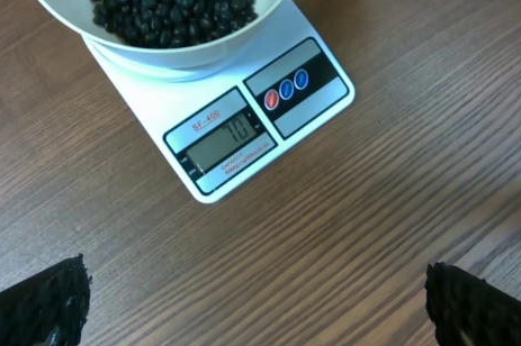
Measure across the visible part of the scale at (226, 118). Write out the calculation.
Actual size ~ 14.9 cm
Edges: (144, 125), (302, 15)
Apparent size = sqrt((302 - 144)**2 + (125 - 15)**2) = 193 px
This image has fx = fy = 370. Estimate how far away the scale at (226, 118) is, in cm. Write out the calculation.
Depth = focal length * actual size / apparent size = 370 * 14.9 / 193 = 28.6 cm
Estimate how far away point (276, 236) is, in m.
0.283
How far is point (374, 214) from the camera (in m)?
0.293
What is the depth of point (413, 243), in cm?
29.2
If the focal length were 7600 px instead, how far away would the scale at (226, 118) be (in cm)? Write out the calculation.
Depth = focal length * actual size / apparent size = 7600 * 14.9 / 193 = 586.7 cm
